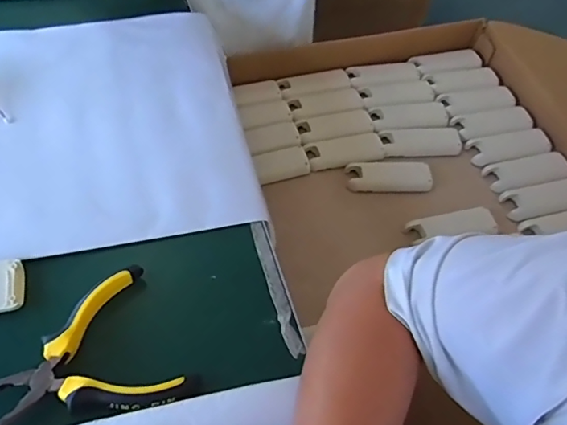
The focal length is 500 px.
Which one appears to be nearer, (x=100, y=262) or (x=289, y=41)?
(x=100, y=262)

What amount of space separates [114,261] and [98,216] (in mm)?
46

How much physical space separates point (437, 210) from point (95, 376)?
455 millimetres

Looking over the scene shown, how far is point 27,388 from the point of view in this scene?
0.318 m

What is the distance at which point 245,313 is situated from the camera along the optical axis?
0.388m

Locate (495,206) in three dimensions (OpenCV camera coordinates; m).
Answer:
(0.263, -0.007, 0.645)

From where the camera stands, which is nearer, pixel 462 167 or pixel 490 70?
pixel 462 167

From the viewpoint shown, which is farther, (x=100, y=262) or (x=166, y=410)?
(x=100, y=262)

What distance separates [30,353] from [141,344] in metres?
0.076

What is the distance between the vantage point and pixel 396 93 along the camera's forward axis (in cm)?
73.6

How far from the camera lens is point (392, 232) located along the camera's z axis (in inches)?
24.29

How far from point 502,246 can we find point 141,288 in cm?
25.8

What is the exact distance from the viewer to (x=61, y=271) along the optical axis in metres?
0.390

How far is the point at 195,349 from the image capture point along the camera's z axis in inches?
14.19

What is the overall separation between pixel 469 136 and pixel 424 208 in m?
0.138

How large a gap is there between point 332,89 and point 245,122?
14.2cm

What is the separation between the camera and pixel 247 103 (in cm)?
70.1

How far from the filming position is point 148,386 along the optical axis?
0.332 m

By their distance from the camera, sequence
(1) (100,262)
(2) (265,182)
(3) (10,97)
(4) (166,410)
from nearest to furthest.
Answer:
(4) (166,410) < (1) (100,262) < (3) (10,97) < (2) (265,182)

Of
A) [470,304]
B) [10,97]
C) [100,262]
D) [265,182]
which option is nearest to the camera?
[470,304]

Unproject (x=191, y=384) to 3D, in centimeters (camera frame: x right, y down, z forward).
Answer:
(-6.4, 11.9, 33.9)

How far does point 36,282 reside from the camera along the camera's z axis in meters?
0.379

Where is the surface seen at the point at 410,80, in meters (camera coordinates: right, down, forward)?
(0.184, -0.191, 0.757)
